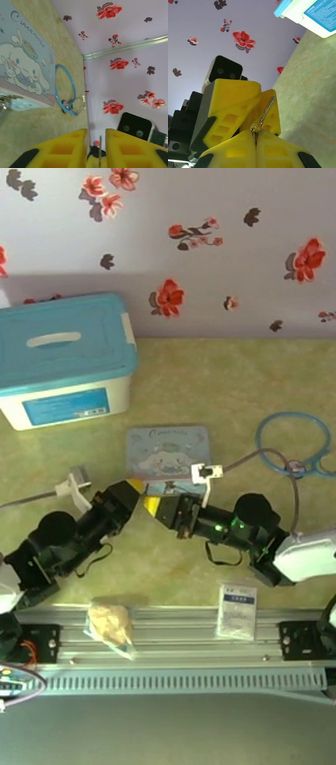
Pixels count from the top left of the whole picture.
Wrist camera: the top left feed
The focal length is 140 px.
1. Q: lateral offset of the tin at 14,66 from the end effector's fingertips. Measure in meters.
The sideways correction needed to align the end effector with the tin at 14,66 is 0.108 meters to the left.
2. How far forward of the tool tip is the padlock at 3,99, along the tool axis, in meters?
For the fingertips to be even with the padlock at 3,99, the arm must advance 0.082 meters.
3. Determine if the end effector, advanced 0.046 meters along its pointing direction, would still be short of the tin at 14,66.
yes
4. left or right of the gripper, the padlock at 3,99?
The lateral correction needed for the padlock at 3,99 is to the left.
